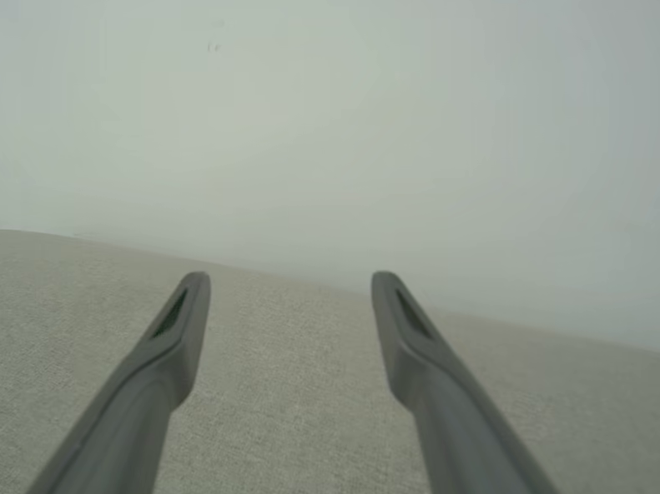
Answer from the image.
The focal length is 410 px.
Operator: What's the camera depth reading for pixel (118, 133), in cm?
Robot: 65.5 centimeters
Operator: Find the distance between pixel (98, 56) and the camera. I need it in cm.
Robot: 61.0 centimeters
Operator: Give the 3D distance separating pixel (140, 72) and pixel (98, 56). I need it in cm.
Robot: 8.2 centimeters
Operator: Pixel (118, 133) and pixel (92, 7): distance, in cm?
Robot: 18.7 centimeters
Operator: For this image, determine the depth of pixel (140, 72). I need it in cm.
Robot: 60.4 centimeters
